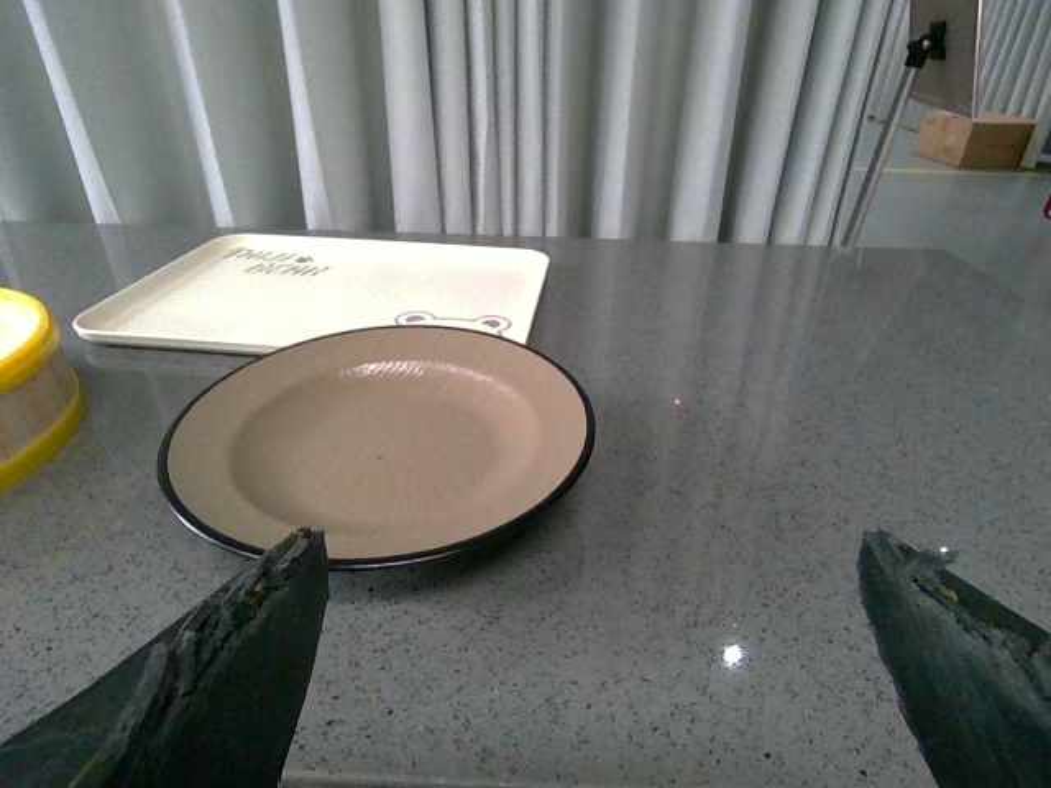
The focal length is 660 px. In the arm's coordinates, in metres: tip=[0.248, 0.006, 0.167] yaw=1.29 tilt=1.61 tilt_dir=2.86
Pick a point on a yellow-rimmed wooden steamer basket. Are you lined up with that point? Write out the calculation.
Yellow-rimmed wooden steamer basket: pixel (41, 406)
Going straight down, the gripper lands: below the picture
Gap right in the picture ≈ -0.298 m
Gap up in the picture ≈ 0.260 m
Picture right, in the arm's axes = (cos(yaw), sin(yaw)) = (cos(1.29), sin(1.29)) = (0.277, 0.961)
Picture up, in the arm's axes = (-sin(yaw), cos(yaw)) = (-0.961, 0.277)
Move = gap right × picture right + gap up × picture up = -0.298 × (0.277, 0.961) + 0.260 × (-0.961, 0.277) = (-0.332, -0.214) m
Target = tip + move = (0.248, 0.006) + (-0.332, -0.214) = (-0.084, -0.208) m
Length of the move = √((-0.332)² + (-0.214)²) = 0.395 m
Lined up (within 0.02 m)? 0.395 ≥ 0.02, so no
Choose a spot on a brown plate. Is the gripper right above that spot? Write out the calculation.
Brown plate: pixel (411, 442)
Going straight down, the gripper lands: below the picture
Gap right in the picture ≈ -0.078 m
Gap up in the picture ≈ 0.250 m
Picture right, in the arm's axes = (cos(yaw), sin(yaw)) = (cos(1.29), sin(1.29)) = (0.277, 0.961)
Picture up, in the arm's axes = (-sin(yaw), cos(yaw)) = (-0.961, 0.277)
Move = gap right × picture right + gap up × picture up = -0.078 × (0.277, 0.961) + 0.250 × (-0.961, 0.277) = (-0.262, -0.006) m
Target = tip + move = (0.248, 0.006) + (-0.262, -0.006) = (-0.014, 0.000) m
Length of the move = √((-0.262)² + (-0.006)²) = 0.262 m
Lined up (within 0.02 m)? 0.262 ≥ 0.02, so no
